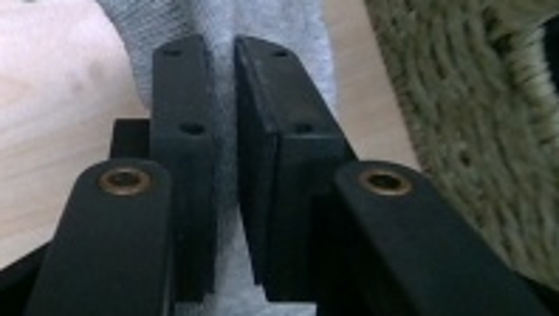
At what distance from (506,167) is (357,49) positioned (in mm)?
72

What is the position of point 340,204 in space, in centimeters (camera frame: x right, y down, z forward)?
(0.7, 0.5, 7.7)

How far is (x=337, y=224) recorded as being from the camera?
0.258ft

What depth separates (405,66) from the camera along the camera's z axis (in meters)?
0.22

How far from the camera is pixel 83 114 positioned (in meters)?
0.21

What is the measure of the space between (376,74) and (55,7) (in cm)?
11.9

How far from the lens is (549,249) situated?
17.3 cm

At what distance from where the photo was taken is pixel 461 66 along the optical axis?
0.599ft

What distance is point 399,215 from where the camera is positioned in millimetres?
74

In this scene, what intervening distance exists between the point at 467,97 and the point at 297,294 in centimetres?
11.3

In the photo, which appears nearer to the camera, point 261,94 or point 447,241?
point 447,241

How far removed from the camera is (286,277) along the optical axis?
9.1cm

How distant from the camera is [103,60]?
210 millimetres

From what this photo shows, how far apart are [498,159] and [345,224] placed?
0.12 metres

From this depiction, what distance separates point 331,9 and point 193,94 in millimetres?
144

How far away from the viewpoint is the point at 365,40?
229mm

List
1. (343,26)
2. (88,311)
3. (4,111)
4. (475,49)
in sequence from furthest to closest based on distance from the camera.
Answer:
(343,26) > (4,111) > (475,49) > (88,311)

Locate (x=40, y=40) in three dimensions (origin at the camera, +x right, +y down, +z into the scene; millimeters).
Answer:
(-85, -42, 207)

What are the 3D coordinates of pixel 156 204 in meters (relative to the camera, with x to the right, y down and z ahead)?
(-0.015, 0.005, 0.072)

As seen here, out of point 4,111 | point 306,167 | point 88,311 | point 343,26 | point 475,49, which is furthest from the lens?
point 343,26

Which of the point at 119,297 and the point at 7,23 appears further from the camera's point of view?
the point at 7,23

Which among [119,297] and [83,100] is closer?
[119,297]
